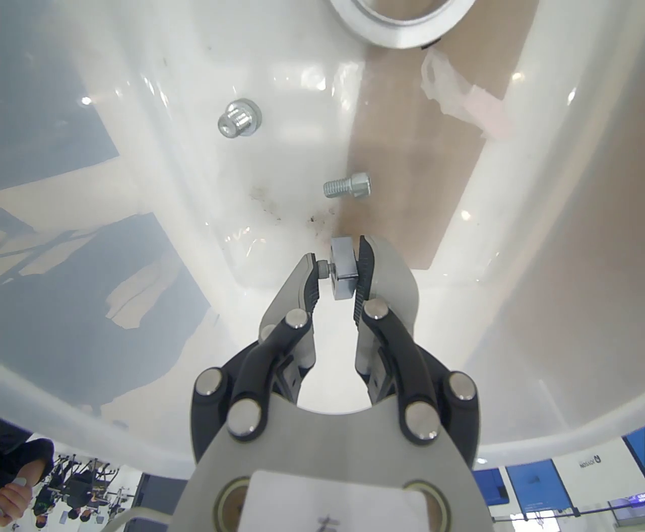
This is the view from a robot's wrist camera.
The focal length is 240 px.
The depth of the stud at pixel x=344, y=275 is 11.9 centimetres.
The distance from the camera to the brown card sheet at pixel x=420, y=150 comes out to 11.1 centimetres.
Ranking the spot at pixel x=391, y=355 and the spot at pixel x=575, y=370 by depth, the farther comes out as the spot at pixel x=575, y=370.
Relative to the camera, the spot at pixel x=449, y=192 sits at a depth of 12.7 centimetres.
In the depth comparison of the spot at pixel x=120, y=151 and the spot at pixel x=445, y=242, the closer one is the spot at pixel x=120, y=151.
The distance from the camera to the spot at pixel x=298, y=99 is 9.4 centimetres.
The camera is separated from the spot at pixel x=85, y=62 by 7.7 centimetres.
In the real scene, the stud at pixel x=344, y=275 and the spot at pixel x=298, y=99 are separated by 7.8 centimetres, point to point.
